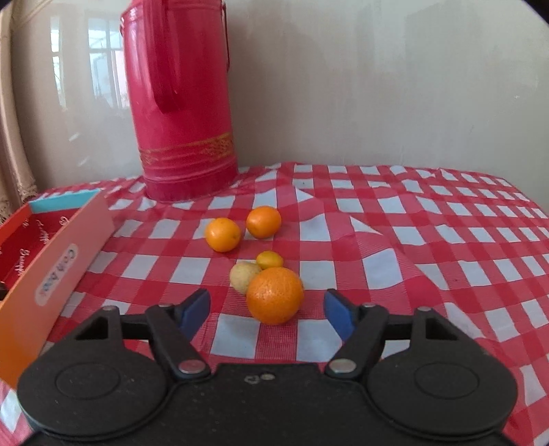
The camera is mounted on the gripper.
Seen from the camera, the large orange at [275, 295] lies at a depth of 15.4 centimetres.
Checking the box at [58, 267] against the red-checked cloth at [394, 219], the one with less depth is the box.
The surface at [177, 301] lies at roughly 19.0 centimetres from the camera.
The flask at [180, 103] lies at a distance from the box at [58, 267] of about 22.5 centimetres.
The straight-line distance between the red-checked cloth at [394, 219] and the large orange at [275, 295] is 18.9 centimetres.
The flask at [180, 103] has a depth from the camera of 26.4 centimetres.
